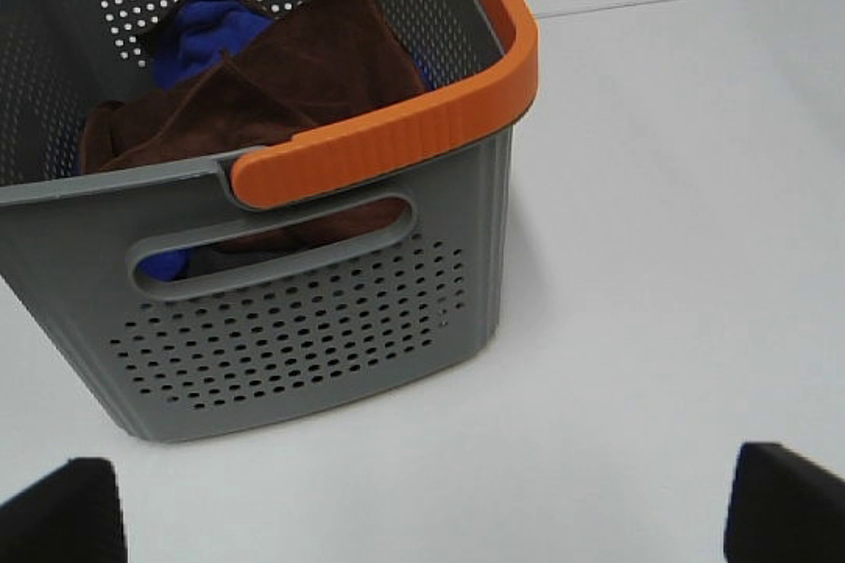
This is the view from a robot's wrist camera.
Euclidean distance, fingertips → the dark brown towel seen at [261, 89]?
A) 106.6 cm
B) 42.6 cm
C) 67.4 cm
B
